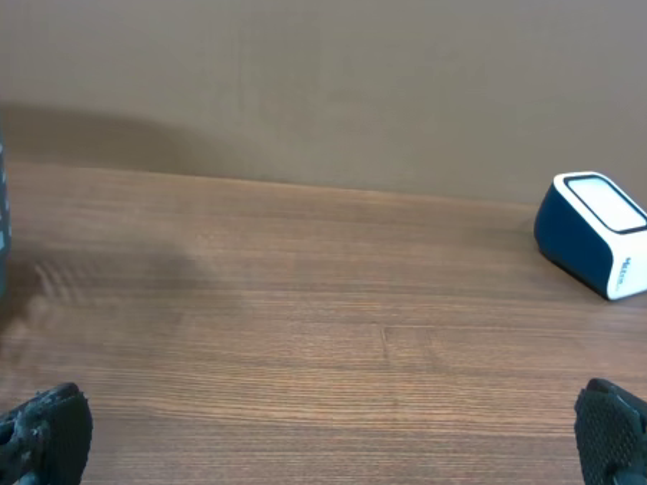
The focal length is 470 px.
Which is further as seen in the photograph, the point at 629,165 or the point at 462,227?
the point at 629,165

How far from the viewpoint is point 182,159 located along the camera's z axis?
0.613 meters

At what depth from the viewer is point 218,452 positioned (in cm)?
27.4

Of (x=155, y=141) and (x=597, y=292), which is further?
(x=155, y=141)

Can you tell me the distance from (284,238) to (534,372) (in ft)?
0.884

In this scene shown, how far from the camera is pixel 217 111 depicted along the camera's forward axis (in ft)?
1.911

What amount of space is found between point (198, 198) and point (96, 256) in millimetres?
150

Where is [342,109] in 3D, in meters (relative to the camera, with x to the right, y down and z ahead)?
(0.023, -0.166, 0.582)

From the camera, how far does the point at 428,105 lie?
1.902 feet

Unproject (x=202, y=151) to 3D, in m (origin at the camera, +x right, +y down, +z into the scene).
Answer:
(-0.156, -0.118, 0.608)

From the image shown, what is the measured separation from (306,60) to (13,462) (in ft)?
1.782

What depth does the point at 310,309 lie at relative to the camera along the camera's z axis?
399mm

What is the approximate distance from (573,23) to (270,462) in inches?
22.25

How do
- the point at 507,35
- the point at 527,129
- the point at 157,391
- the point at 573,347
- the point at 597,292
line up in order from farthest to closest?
the point at 527,129 > the point at 507,35 > the point at 597,292 > the point at 573,347 > the point at 157,391

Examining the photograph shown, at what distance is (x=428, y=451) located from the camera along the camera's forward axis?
0.288m

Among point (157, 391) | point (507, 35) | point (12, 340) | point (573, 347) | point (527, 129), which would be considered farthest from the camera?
point (527, 129)

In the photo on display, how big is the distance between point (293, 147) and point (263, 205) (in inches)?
3.89

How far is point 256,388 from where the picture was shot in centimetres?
31.9

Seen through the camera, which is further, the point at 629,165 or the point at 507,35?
the point at 629,165

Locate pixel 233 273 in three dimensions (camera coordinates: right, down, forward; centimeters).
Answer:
(-8.4, 2.9, 43.5)

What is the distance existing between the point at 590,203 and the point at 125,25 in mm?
542

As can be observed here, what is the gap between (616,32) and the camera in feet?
1.760

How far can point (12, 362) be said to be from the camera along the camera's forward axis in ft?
1.042
